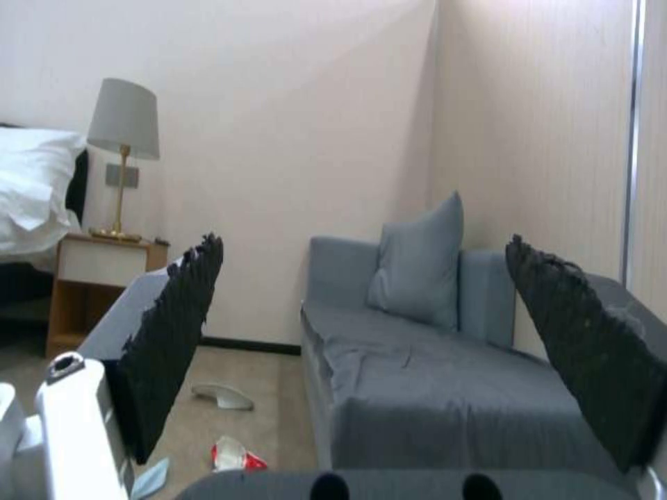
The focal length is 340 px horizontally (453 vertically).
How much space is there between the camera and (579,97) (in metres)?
1.139

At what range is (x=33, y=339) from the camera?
1.677 metres

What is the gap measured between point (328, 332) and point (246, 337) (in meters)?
1.127

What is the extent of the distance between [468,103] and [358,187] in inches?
29.62

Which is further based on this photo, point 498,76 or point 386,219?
point 386,219

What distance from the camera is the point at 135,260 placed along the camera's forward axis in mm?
1607

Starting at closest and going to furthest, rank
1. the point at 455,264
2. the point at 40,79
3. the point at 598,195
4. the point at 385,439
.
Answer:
1. the point at 385,439
2. the point at 598,195
3. the point at 455,264
4. the point at 40,79

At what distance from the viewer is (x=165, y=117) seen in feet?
6.641

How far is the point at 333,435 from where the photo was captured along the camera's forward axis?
636 mm

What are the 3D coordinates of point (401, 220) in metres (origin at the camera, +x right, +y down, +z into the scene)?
(0.458, -0.154, 2.281)

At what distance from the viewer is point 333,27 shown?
220.1 cm

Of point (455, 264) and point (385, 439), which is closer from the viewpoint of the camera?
point (385, 439)

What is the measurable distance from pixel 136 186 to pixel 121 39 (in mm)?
655

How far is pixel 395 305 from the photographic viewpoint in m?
1.731

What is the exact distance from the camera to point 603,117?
104.7cm

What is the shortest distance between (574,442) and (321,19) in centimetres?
214.1

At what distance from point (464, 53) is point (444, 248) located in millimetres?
941

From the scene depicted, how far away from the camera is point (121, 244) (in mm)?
1592

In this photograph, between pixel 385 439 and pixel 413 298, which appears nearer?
pixel 385 439

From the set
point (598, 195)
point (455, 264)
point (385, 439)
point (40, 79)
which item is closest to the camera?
point (385, 439)

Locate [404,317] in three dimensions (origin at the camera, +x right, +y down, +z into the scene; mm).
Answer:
(350, 247, 1673)

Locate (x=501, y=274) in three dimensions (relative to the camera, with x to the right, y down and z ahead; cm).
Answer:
(67.5, 7.3, 135.7)

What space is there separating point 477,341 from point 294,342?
1191 millimetres
